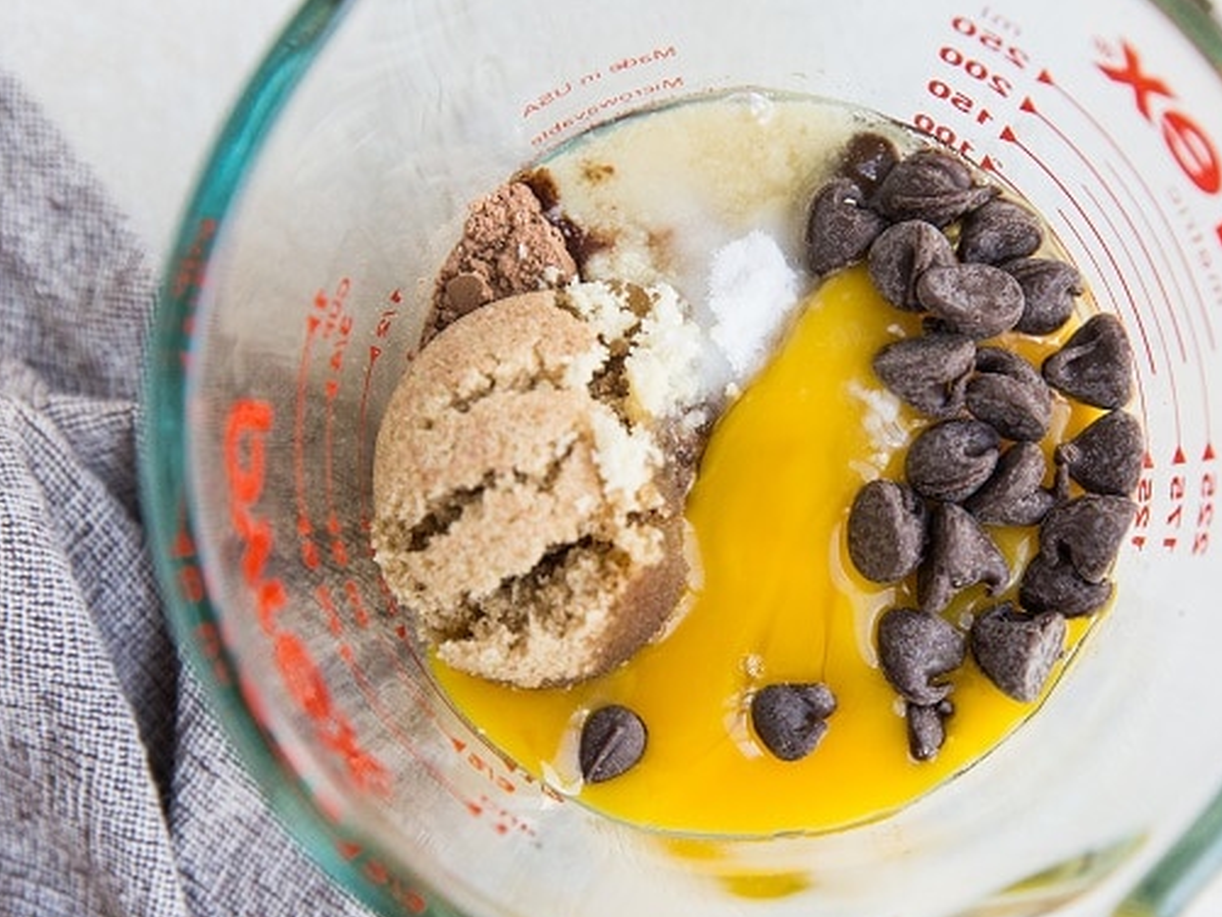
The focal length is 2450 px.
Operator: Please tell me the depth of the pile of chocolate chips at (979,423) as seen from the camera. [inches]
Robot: About 8.8 inches from the camera.
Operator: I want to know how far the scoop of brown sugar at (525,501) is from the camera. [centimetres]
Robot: Somewhere near 21.0 centimetres.
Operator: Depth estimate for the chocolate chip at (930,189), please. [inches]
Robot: Depth: 8.9 inches.
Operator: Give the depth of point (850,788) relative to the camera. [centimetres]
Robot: It's 22.3 centimetres away.
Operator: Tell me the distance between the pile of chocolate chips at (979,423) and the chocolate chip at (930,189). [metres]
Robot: The distance is about 0.023 metres.
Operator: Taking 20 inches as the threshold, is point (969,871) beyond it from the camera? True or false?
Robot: false
